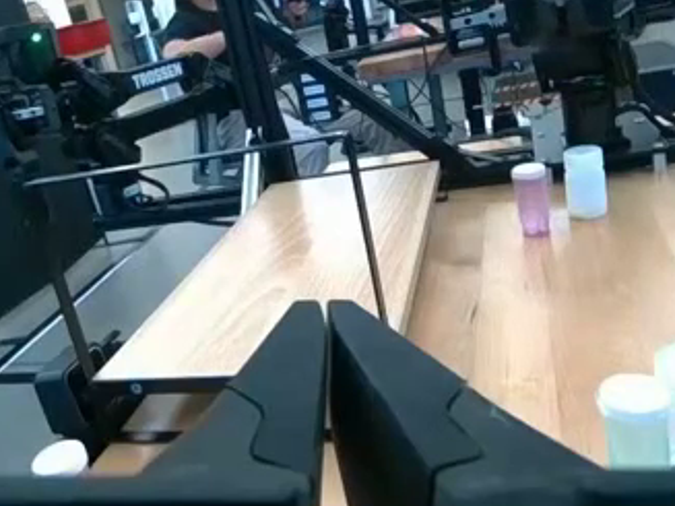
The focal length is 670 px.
### Work out how far left or right the white lid at (630, 397) is from the claw. Round it. Don't use digits.
right by fourteen centimetres

### From the hand camera, give the white lid at (630, 397)'s vertical offset from the gripper centerline. Round it. Don't use digits.
down by eleven centimetres

### how far in front of the tool tip is the white lid at (630, 397), along the approach
Round it. Don't use digits.
fourteen centimetres

